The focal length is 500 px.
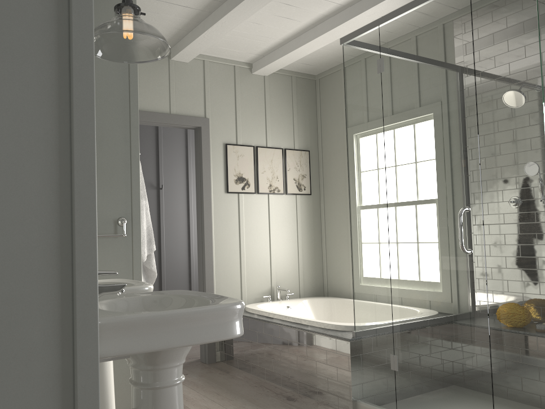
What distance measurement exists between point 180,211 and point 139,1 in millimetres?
2715

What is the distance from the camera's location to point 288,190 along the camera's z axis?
16.3ft

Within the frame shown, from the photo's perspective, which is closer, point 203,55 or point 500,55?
point 500,55

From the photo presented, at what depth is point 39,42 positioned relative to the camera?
1.13 metres

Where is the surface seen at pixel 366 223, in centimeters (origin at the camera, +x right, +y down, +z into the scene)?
(56, 12, 305)

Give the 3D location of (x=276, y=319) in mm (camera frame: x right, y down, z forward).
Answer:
(26, 890, 3849)

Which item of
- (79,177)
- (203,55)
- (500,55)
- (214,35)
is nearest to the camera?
(79,177)

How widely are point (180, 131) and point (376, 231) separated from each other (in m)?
3.44

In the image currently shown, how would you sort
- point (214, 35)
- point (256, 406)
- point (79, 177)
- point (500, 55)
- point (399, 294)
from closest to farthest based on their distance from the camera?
point (79, 177), point (500, 55), point (399, 294), point (256, 406), point (214, 35)

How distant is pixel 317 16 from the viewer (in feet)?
12.8

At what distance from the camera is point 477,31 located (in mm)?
2465

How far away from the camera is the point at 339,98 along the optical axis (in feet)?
16.5

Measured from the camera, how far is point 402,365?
111 inches

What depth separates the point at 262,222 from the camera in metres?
4.80

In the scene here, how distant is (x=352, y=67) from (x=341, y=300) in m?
2.34

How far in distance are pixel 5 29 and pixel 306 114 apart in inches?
167

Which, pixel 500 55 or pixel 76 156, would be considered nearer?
pixel 76 156

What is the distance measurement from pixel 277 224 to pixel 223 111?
1.20m

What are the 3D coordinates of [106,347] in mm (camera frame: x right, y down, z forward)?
(-450, 388, 1325)

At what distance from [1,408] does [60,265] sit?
32cm

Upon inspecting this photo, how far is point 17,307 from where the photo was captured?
1.06m

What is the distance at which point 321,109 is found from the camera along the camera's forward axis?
5.24 m

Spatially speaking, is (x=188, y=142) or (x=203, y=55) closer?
(x=203, y=55)
